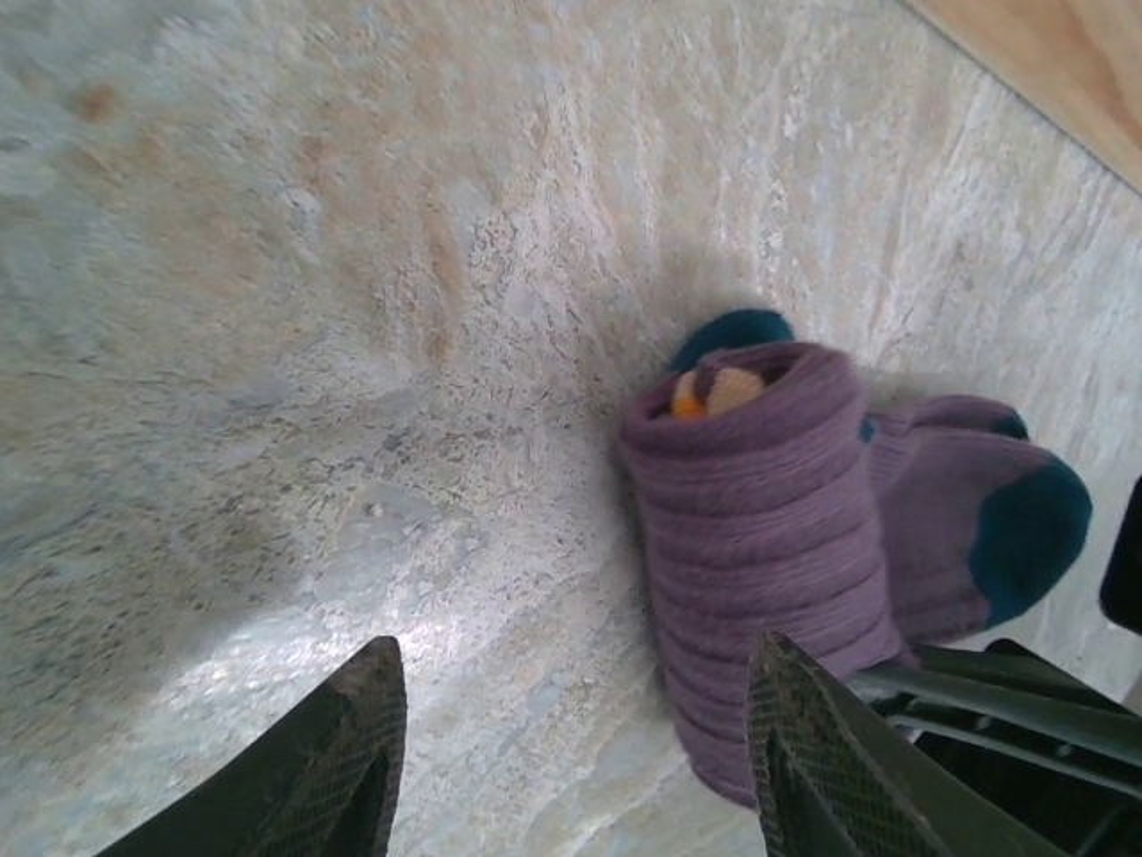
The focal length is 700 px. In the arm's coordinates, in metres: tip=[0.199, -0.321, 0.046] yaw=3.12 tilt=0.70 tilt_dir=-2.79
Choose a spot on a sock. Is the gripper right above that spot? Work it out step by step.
Sock: at (759, 513)
Where the gripper would land: (441, 575)
Error right in the image: about 0.045 m
Error up in the image: about 0.011 m
Image right, in the arm's axes = (cos(yaw), sin(yaw)) = (cos(3.12), sin(3.12)) = (-1.000, 0.022)
Image up, in the arm's axes = (-sin(yaw), cos(yaw)) = (-0.022, -1.000)
Move = error right * image right + error up * image up = 0.045 * (-1.000, 0.022) + 0.011 * (-0.022, -1.000) = (-0.045, -0.010) m
Goal = tip + move = (0.199, -0.321) + (-0.045, -0.010) = (0.154, -0.331) m
Distance to move = sqrt((-0.045)^2 + (-0.010)^2) = 0.046 m
Lined up (within 0.02 m)? 0.046 >= 0.02, so no
